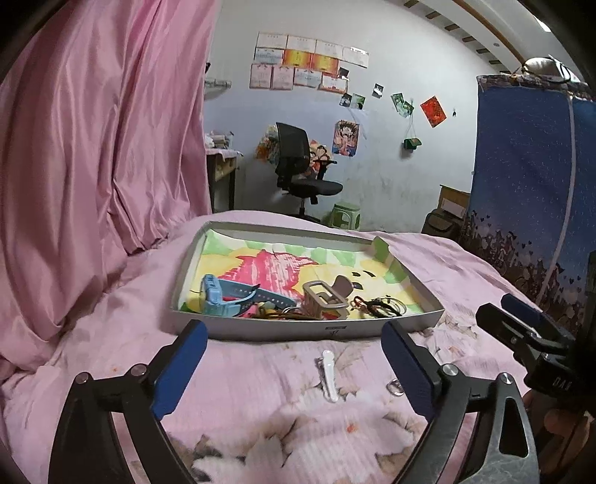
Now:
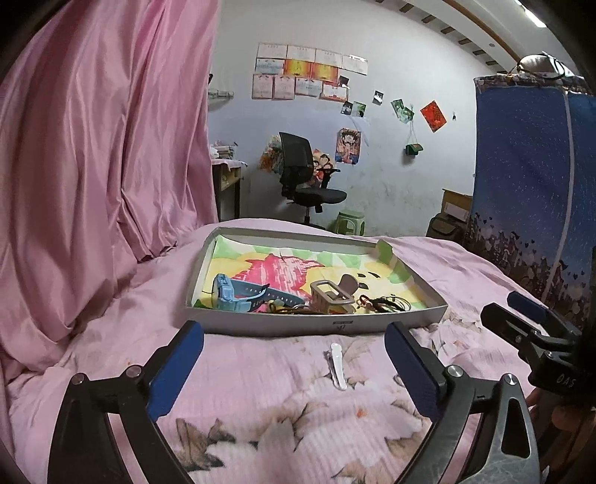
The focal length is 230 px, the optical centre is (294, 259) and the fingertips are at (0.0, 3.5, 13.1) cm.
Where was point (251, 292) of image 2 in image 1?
[241, 293]
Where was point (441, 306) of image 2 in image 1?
[437, 311]
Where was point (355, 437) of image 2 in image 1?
[345, 453]
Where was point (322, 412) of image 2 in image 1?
[311, 428]
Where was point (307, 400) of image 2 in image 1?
[296, 414]
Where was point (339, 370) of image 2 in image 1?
[330, 380]
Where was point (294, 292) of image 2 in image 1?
[285, 292]
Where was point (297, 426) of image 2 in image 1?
[285, 441]
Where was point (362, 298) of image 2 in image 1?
[356, 300]
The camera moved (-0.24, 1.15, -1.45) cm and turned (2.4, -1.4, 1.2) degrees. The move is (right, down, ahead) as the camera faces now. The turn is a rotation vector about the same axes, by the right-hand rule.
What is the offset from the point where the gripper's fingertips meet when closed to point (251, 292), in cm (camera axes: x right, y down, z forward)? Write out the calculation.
In image 1: (241, 293)
Lens distortion: small
With the camera's turn undone = (241, 293) rotated by (-2.4, 1.4, -1.2) degrees = (247, 304)
Disparity in y = 304 - 292 = 12 px
Pixels from centre = 304 - 259 = 45 px
Depth = (focal length * move down - pixels from centre * move ahead) / disparity = (230 * 1.15 - 45 * (-1.45)) / 12 = (264.5 - (-65.25)) / 12 = 329.75 / 12 = 27.5 cm
Right of the camera: about -5.3 cm
Down from the camera: about 4.0 cm
From the fingertips = (right, down, depth) - fingertips = (-5.3, 4.0, 27.5) - (0.0, 3.5, 13.1) = (-5.3, 0.5, 14.4) cm
Would closing now pinch that exact spot? no
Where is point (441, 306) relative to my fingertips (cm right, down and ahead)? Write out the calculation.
In image 1: (437, 311)
Lens distortion: significant, but it mostly cancels in the depth
With the camera's turn undone = (437, 311) rotated by (-2.4, 1.4, -1.2) degrees = (448, 319)
Disparity in y = 319 - 306 = 13 px
Pixels from centre = 319 - 259 = 60 px
Depth = (focal length * move down - pixels from centre * move ahead) / disparity = (230 * 1.15 - 60 * (-1.45)) / 13 = (264.5 - (-87)) / 13 = 351.5 / 13 = 27.0 cm
Right of the camera: about 20.6 cm
Down from the camera: about 6.6 cm
From the fingertips = (right, down, depth) - fingertips = (20.6, 6.6, 27.0) - (0.0, 3.5, 13.1) = (20.6, 3.1, 13.9) cm
Would closing now pinch that exact spot? no
